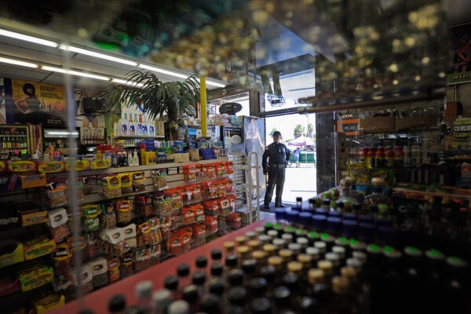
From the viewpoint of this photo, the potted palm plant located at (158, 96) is 11.9 ft away.
